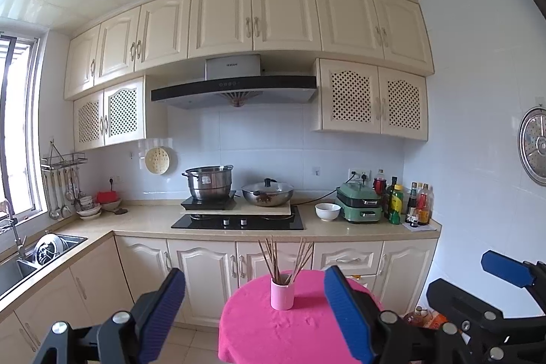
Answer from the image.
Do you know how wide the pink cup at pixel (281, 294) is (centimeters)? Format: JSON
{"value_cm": 7.7}
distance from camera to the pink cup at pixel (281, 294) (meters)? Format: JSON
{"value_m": 0.706}
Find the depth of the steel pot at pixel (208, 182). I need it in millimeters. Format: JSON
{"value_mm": 1290}
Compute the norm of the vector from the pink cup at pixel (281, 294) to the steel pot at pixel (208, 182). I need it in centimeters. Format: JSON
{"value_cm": 80.2}
